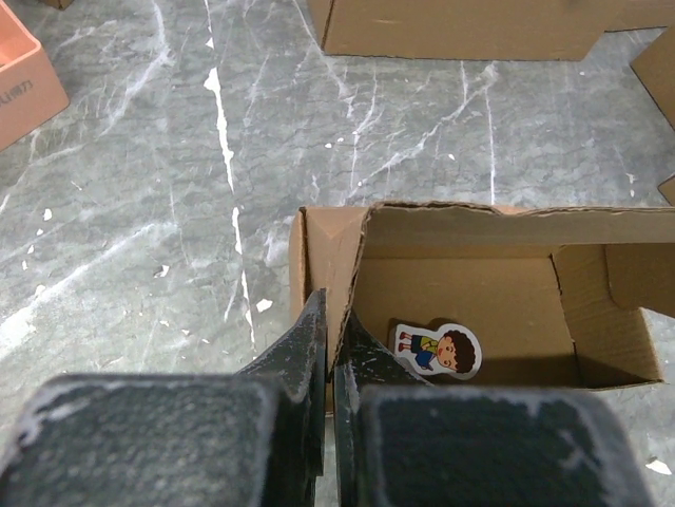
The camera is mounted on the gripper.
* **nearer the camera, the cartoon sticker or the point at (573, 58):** cartoon sticker
